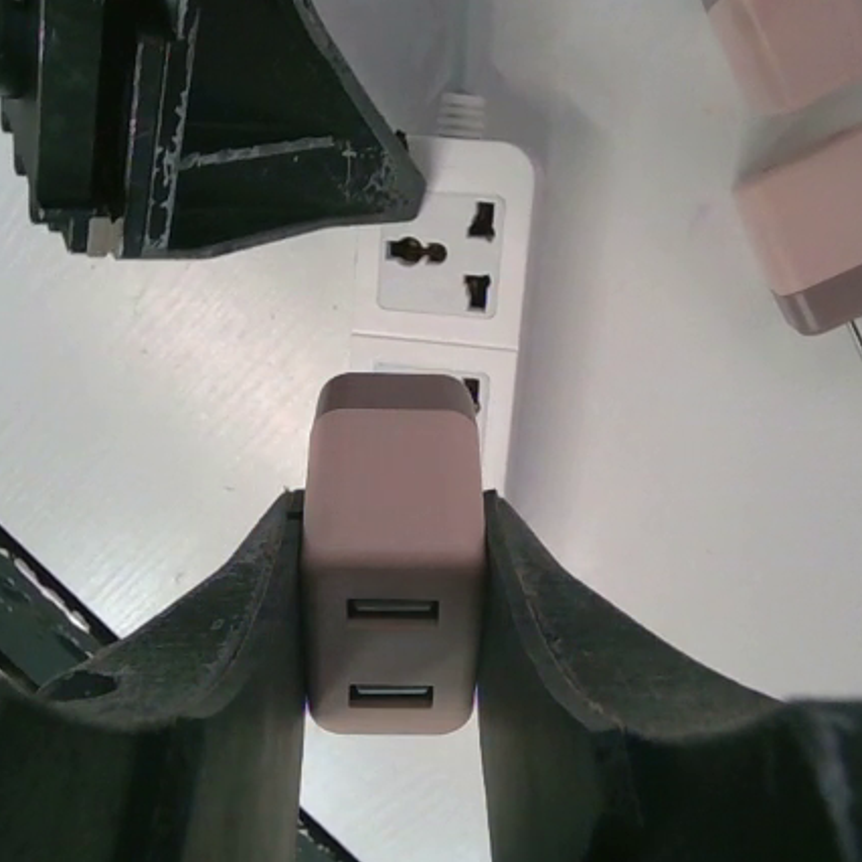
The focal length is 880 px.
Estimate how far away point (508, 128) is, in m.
0.258
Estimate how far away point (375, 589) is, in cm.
11.6
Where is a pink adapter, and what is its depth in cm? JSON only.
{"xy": [842, 217], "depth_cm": 22.2}
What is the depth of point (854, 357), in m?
0.256
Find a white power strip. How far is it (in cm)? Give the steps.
Pixel: (444, 266)
Edge pixels: (357, 301), (522, 318)
Apparent span = √((522 - 357)² + (318 - 301)²) = 166 px
True span ≈ 4.8 cm
Depth = focal length × true span / apparent span = 880 × 4.8 / 166 = 25.4 cm
